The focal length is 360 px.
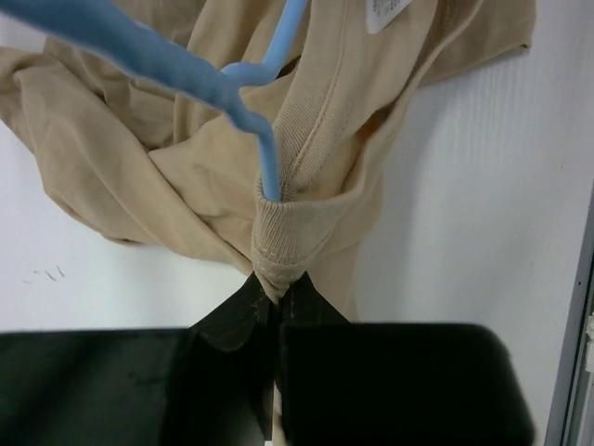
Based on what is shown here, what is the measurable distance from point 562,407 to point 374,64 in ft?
0.871

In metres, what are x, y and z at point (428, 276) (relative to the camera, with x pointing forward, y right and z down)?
(0.268, 0.095, 0.039)

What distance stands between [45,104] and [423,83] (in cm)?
29.5

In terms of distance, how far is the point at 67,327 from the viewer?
0.399m

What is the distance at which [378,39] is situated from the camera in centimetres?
17.4

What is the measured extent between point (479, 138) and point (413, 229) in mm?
75

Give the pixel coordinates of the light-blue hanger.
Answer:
(177, 65)

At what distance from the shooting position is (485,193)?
0.248 meters

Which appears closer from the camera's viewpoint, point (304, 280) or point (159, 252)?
point (304, 280)

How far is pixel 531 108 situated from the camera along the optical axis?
232 millimetres

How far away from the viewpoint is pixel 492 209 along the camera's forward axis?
0.248 meters

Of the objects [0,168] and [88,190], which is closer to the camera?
[88,190]

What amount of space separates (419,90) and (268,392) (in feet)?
0.736

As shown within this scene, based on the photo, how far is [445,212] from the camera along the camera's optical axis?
0.847 ft

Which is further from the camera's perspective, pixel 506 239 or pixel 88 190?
pixel 88 190

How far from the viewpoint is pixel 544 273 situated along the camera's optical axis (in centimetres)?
24.4

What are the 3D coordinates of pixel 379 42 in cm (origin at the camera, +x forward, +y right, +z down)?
(17.4, 3.8, -8.7)

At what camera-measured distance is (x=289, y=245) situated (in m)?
0.108
